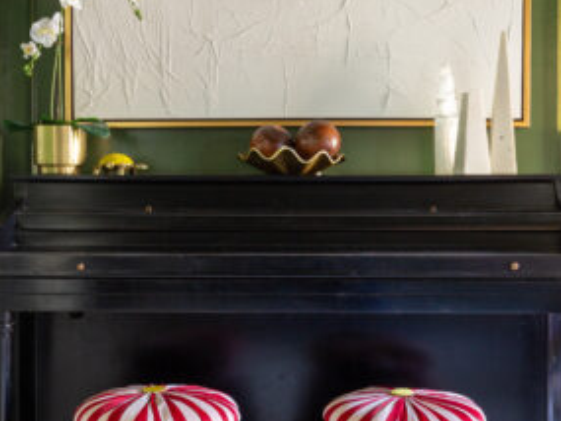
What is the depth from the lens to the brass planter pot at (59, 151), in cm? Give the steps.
Opposite edges: (32, 148), (87, 148)
Real size parallel to the image plane ≈ 17.2 cm
Size in the image = 87 - 32 = 55 px
Focal length ≈ 840 px
Distance = focal length · real size / size in the image = 840 · 17.2 / 55 = 262.7 cm
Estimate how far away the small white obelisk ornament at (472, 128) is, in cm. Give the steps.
Opposite edges: (472, 91), (472, 175)
Real size parallel to the image plane ≈ 26.1 cm
Size in the image = 175 - 91 = 84 px
Distance = focal length · real size / size in the image = 840 · 26.1 / 84 = 261.0 cm
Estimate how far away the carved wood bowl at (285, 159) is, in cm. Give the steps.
Opposite edges: (239, 156), (343, 162)
Real size parallel to the image plane ≈ 31.4 cm
Size in the image = √((343 - 239)² + (162 - 156)²) = 104 px
Distance = focal length · real size / size in the image = 840 · 31.4 / 104 = 253.6 cm
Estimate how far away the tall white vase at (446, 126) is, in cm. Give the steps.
Opposite edges: (446, 64), (446, 175)
Real size parallel to the image plane ≈ 35.1 cm
Size in the image = 175 - 64 = 111 px
Distance = focal length · real size / size in the image = 840 · 35.1 / 111 = 265.6 cm
